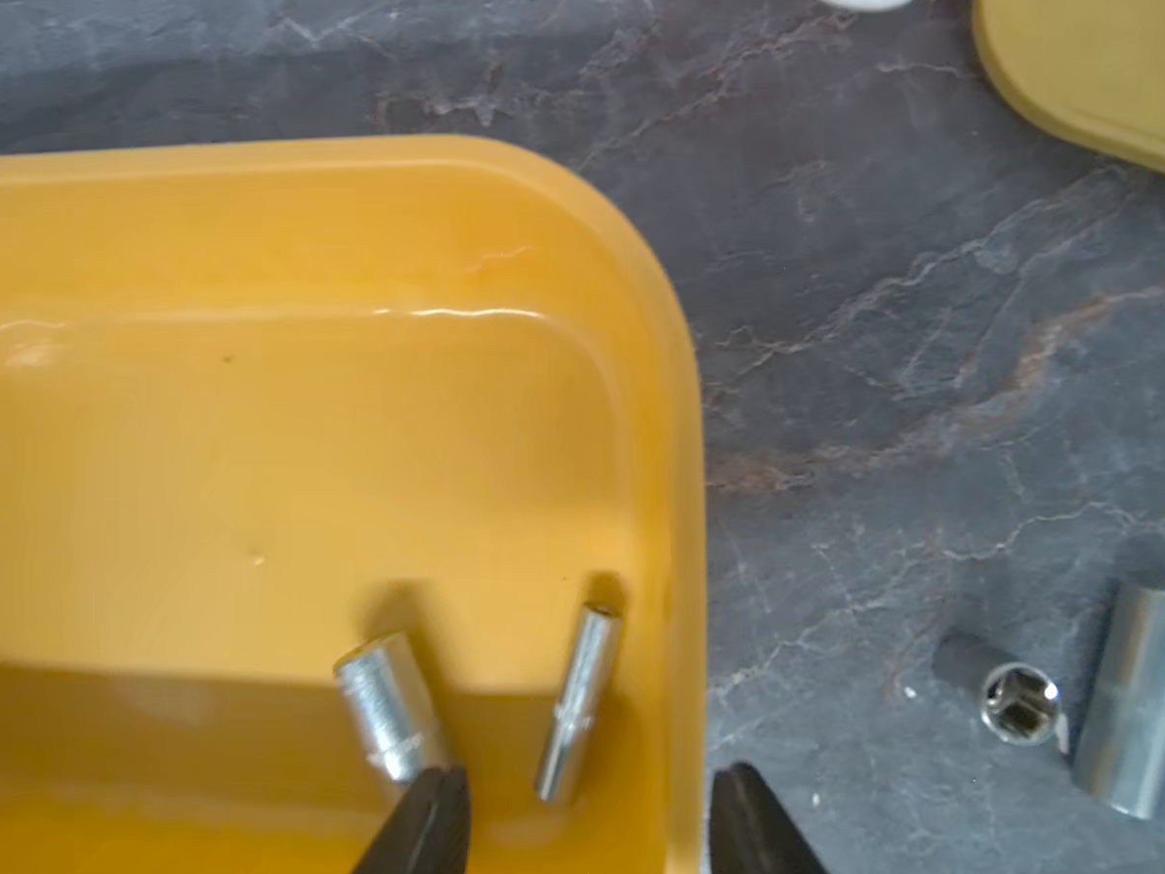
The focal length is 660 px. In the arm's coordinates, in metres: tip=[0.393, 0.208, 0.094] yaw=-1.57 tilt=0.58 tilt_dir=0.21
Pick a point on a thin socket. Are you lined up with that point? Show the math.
Thin socket: pixel (579, 705)
Going straight down, the gripper lands at: (628, 665)
Gap right in the image ≈ -0.012 m
Gap up in the image ≈ -0.009 m
Image right, in the arm's axes = (cos(yaw), sin(yaw)) = (cos(-1.57), sin(-1.57)) = (0.001, -1.000)
Image up, in the arm's axes = (-sin(yaw), cos(yaw)) = (1.000, 0.001)
Move = gap right × image right + gap up × image up = -0.012 × (0.001, -1.000) + (-0.009) × (1.000, 0.001) = (-0.009, 0.012) m
New position = tip + move = (0.393, 0.208) + (-0.009, 0.012) = (0.384, 0.220) m
Length of the move = √((-0.009)² + 0.012²) = 0.015 m
Lined up (within 0.02 m)? 0.015 < 0.02, so yes
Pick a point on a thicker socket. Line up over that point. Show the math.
Thicker socket: pixel (390, 721)
Going straight down, the gripper lands at: (628, 665)
Gap right in the image ≈ -0.058 m
Gap up in the image ≈ -0.011 m
Image right, in the arm's axes = (cos(yaw), sin(yaw)) = (cos(-1.57), sin(-1.57)) = (0.001, -1.000)
Image up, in the arm's axes = (-sin(yaw), cos(yaw)) = (1.000, 0.001)
Move = gap right × image right + gap up × image up = -0.058 × (0.001, -1.000) + (-0.011) × (1.000, 0.001) = (-0.011, 0.058) m
New position = tip + move = (0.393, 0.208) + (-0.011, 0.058) = (0.382, 0.266) m
Length of the move = √((-0.011)² + 0.058²) = 0.059 m
Lined up before moving (within 0.02 m)? 0.059 ≥ 0.02, so no
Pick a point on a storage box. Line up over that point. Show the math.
Storage box: pixel (175, 451)
Going straight down, the gripper lands at: (628, 665)
Gap right in the image ≈ -0.132 m
Gap up in the image ≈ 0.051 m
Image right, in the arm's axes = (cos(yaw), sin(yaw)) = (cos(-1.57), sin(-1.57)) = (0.001, -1.000)
Image up, in the arm's axes = (-sin(yaw), cos(yaw)) = (1.000, 0.001)
Move = gap right × image right + gap up × image up = -0.132 × (0.001, -1.000) + 0.051 × (1.000, 0.001) = (0.051, 0.132) m
New position = tip + move = (0.393, 0.208) + (0.051, 0.132) = (0.444, 0.340) m
Length of the move = √(0.051² + 0.132²) = 0.142 m
Lined up before moving (within 0.02 m)? 0.142 ≥ 0.02, so no
